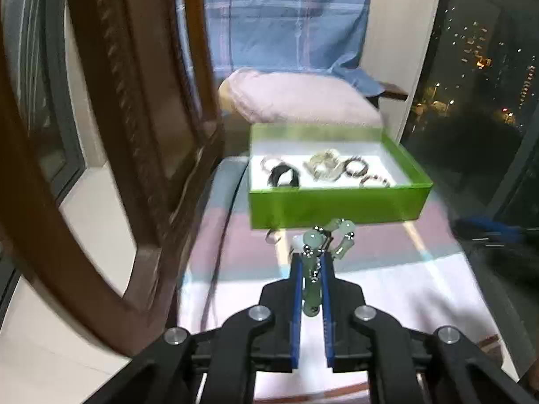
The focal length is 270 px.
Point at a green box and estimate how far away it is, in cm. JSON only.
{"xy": [300, 207], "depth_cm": 36.9}
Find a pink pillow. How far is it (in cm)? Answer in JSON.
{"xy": [264, 97], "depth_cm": 58.9}
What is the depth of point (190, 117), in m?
0.317
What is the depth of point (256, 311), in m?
0.075
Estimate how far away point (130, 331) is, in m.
0.139
